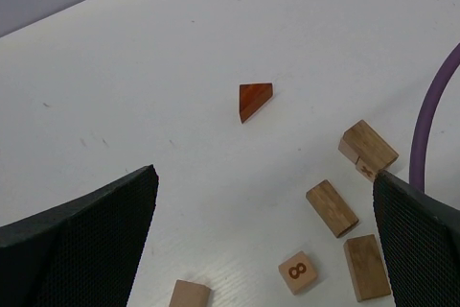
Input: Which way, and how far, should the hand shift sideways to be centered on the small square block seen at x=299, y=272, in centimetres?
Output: 2.7 right
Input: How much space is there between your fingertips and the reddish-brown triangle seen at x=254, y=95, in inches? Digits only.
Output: 13.1
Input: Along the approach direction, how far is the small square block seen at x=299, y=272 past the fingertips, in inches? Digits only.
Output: 1.8
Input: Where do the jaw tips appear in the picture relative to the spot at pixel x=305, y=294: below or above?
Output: above
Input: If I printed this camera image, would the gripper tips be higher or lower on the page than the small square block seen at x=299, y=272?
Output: higher
